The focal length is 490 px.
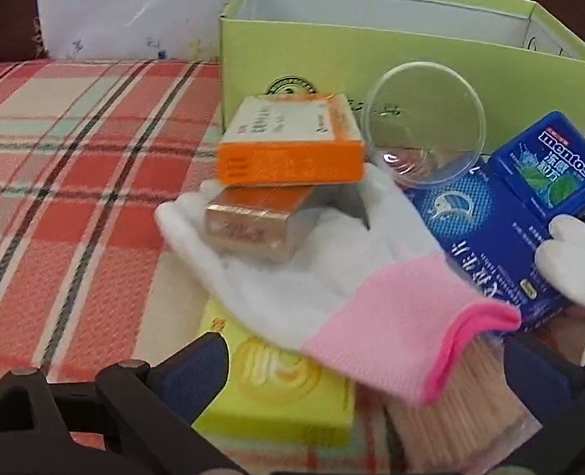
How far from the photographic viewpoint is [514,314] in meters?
0.17

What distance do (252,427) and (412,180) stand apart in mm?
168

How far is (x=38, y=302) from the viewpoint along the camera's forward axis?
22.5cm

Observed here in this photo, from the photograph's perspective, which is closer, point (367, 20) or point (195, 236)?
point (195, 236)

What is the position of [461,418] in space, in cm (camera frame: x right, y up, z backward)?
(6.5, -7.3, -17.7)

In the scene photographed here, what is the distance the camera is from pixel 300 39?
11.27 inches

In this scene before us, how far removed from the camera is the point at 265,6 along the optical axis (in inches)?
16.25

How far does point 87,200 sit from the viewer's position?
28.3 centimetres

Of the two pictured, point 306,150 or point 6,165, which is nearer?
point 306,150

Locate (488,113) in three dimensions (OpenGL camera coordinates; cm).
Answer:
(13.5, 8.7, -31.5)

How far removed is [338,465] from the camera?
173mm

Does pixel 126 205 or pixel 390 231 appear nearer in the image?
pixel 390 231

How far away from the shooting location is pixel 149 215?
0.906 feet

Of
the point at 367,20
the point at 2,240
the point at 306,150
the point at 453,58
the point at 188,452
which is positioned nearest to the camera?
the point at 188,452

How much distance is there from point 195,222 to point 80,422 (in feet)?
0.45

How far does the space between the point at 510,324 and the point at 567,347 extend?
2.88 inches

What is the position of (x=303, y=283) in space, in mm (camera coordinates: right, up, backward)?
(5, -19, -206)

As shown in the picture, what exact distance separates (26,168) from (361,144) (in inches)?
9.26

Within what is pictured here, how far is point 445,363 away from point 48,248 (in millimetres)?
215

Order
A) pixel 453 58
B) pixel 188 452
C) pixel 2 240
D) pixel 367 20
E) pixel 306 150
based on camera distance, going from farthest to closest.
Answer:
pixel 367 20 > pixel 453 58 > pixel 2 240 > pixel 306 150 > pixel 188 452

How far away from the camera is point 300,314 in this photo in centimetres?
19.4

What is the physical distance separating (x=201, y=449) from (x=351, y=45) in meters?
0.27

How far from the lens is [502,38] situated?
1.374 ft
